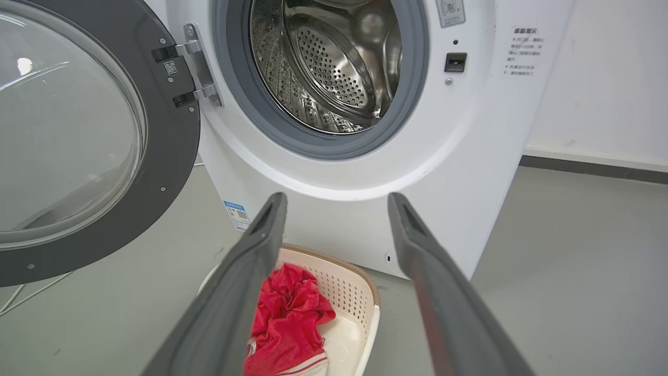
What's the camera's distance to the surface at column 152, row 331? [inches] Close to 22.5 inches.
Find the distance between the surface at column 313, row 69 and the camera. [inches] The camera is 29.9 inches from the surface at column 313, row 69.
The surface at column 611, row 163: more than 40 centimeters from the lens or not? yes
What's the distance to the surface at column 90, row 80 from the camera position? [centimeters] The depth is 34.1 centimeters.
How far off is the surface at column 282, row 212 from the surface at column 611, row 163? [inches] Roughly 44.1 inches.
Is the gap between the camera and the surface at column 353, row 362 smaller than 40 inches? yes
